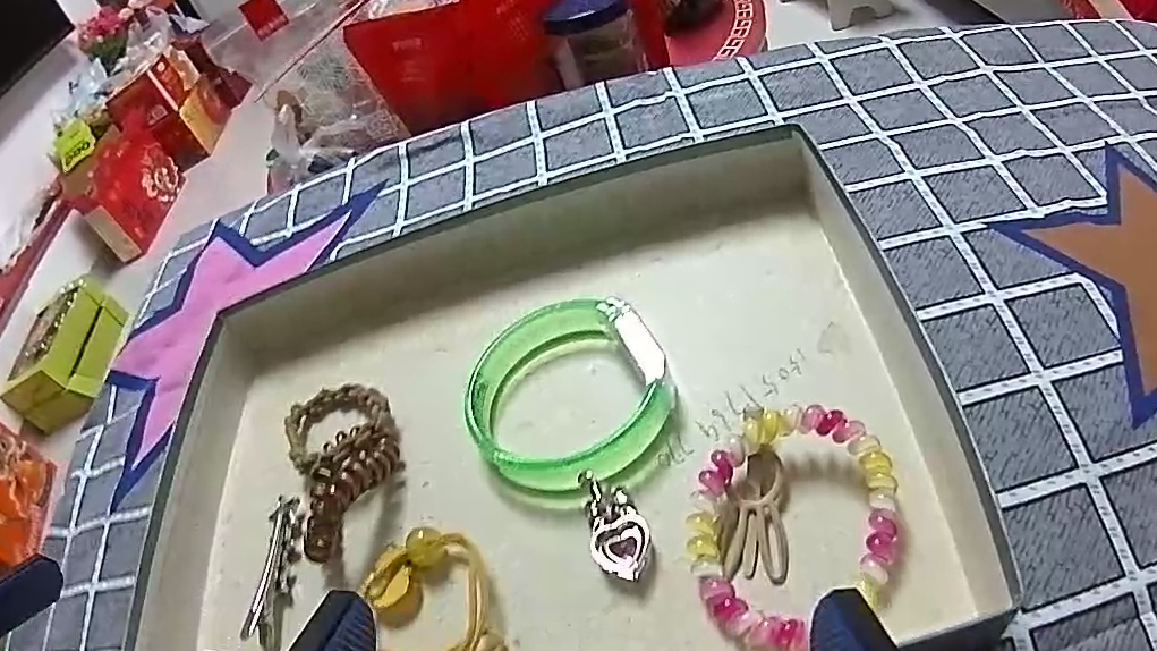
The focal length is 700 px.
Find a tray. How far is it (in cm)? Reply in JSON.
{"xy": [737, 248], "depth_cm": 27.3}
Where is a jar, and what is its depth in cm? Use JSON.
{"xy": [593, 28], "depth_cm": 61.7}
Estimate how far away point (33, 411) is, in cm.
140.1
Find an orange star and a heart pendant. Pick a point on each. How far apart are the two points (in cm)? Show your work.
Orange star: pixel (1147, 238), depth ≈ 21.6 cm
Heart pendant: pixel (618, 530), depth ≈ 21.3 cm
Gap in the image plane ≈ 25.2 cm
Depth gap = 21.6 - 21.3 = 0.3 cm
Total distance = √(gap in the image plane² + depth gap²) = √(25.2² + 0.3²) = 25.2 cm
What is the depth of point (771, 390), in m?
0.231
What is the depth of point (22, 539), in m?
1.161
